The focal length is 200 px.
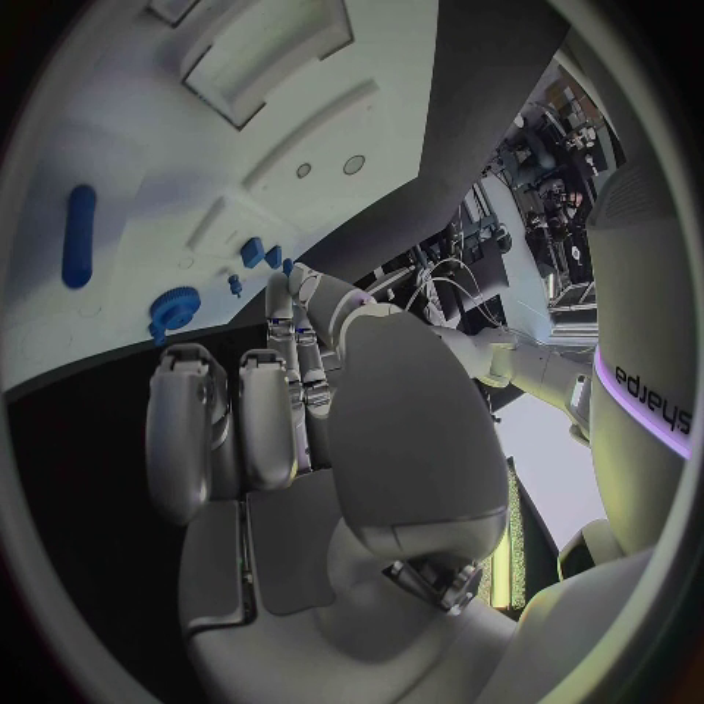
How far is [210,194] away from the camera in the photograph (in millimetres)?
103

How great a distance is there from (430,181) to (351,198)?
15.5 centimetres

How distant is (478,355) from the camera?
383mm

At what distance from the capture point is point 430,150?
178 millimetres

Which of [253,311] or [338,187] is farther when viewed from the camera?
[253,311]

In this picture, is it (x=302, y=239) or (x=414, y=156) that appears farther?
(x=302, y=239)

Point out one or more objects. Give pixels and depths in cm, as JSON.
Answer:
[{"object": "gear", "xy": [175, 307], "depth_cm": 16.6}]

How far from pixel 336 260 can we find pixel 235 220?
0.28m

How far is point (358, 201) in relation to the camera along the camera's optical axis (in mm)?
220

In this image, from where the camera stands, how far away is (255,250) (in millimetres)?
170

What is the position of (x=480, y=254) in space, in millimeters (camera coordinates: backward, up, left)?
(-1253, 605, -1037)

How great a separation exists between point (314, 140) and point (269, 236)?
100mm

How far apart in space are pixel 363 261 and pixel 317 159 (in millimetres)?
399

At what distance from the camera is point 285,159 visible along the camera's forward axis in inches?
4.30

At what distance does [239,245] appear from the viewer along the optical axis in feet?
0.55

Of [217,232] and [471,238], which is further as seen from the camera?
[471,238]

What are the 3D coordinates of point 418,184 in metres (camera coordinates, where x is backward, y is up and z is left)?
(-0.247, 0.204, -0.110)

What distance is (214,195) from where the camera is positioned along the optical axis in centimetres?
10.6
